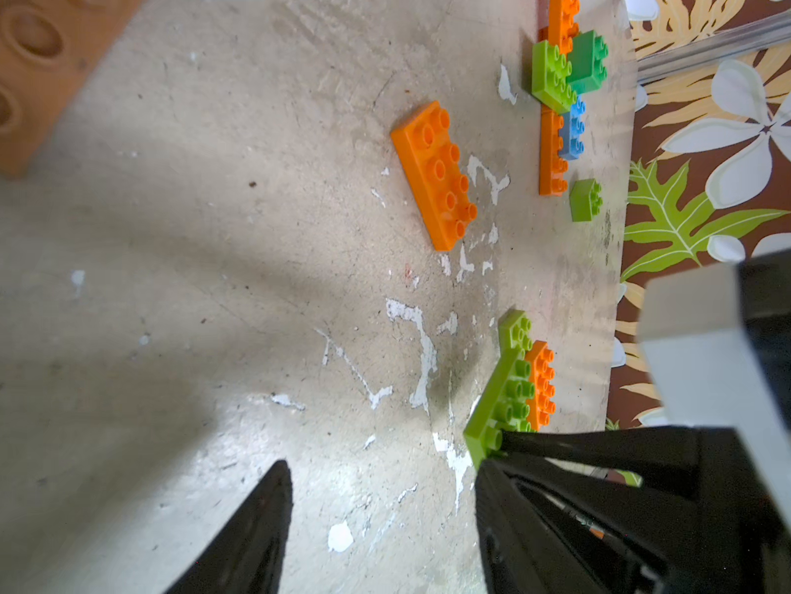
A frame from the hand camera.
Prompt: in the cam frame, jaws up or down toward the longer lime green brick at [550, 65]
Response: up

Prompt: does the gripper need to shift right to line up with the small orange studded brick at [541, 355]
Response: yes

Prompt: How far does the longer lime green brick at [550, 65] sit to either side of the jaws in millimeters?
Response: right 121 mm

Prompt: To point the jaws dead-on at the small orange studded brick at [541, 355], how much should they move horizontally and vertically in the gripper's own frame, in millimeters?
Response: right 125 mm, down 76 mm

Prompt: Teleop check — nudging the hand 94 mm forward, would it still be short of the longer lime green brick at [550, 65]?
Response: yes

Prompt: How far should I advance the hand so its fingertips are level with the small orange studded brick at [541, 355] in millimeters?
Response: 156 mm

